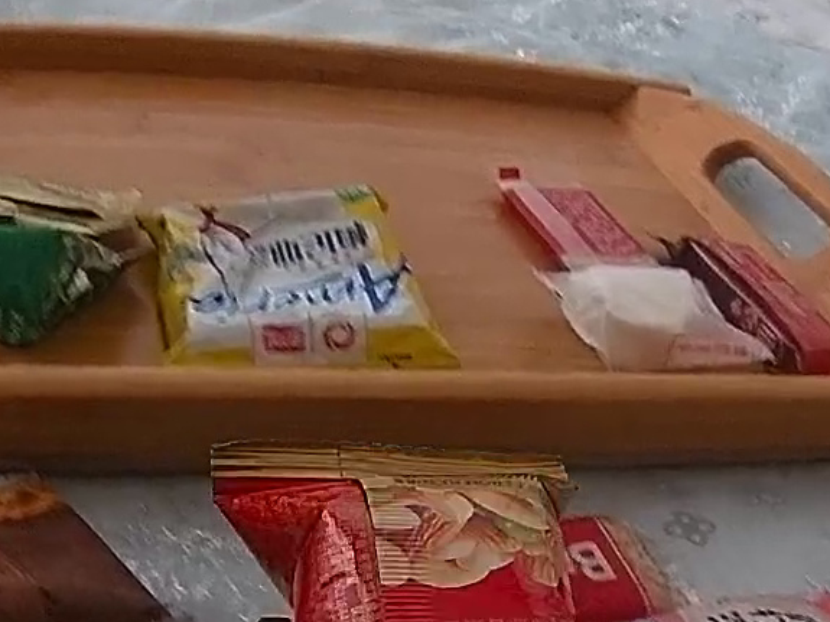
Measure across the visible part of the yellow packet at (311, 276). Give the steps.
Actual span ≈ 6.9 cm
Edges: (160, 276), (415, 276)
Span in the image = 415 - 160 = 255 px
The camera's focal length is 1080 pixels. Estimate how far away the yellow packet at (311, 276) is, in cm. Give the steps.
Depth = focal length * actual span / span in the image = 1080 * 6.9 / 255 = 29.2 cm
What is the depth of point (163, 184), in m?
0.347
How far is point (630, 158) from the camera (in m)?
0.453
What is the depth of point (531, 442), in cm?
26.5
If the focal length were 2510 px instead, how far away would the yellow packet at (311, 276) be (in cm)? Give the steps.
Depth = focal length * actual span / span in the image = 2510 * 6.9 / 255 = 67.9 cm
